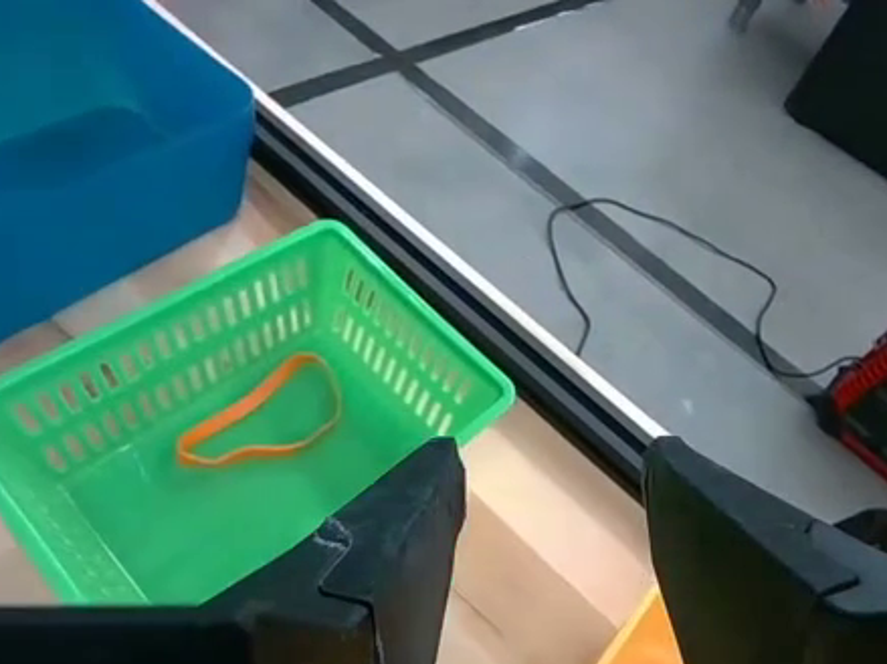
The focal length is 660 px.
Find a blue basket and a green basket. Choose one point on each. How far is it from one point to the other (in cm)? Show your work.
Blue basket: pixel (55, 120), depth ≈ 34.3 cm
Green basket: pixel (142, 527), depth ≈ 24.1 cm
Difference across the image ≈ 21.4 cm
Depth difference = 34.3 - 24.1 = 10.2 cm
Straight-line distance = sqrt(difference across the image^2 + depth difference^2) = sqrt(21.4^2 + 10.2^2) = 23.7 cm
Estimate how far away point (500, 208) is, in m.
1.64
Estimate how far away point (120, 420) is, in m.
0.25
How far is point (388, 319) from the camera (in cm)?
27.6
